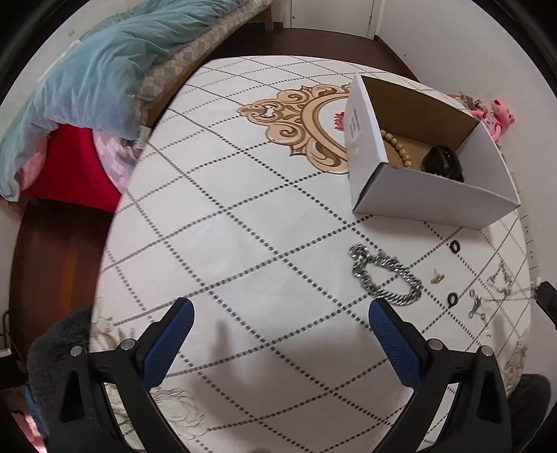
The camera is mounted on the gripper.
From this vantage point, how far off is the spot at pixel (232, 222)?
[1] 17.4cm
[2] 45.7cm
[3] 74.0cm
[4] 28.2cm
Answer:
[1] 17.4cm
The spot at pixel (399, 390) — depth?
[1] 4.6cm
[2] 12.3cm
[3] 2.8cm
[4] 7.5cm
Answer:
[2] 12.3cm
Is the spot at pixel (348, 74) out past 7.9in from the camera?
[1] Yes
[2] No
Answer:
[1] Yes
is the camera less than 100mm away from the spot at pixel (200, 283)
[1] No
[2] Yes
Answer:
[1] No
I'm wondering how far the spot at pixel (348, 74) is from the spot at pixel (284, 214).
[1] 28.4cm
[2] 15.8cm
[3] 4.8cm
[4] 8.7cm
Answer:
[1] 28.4cm
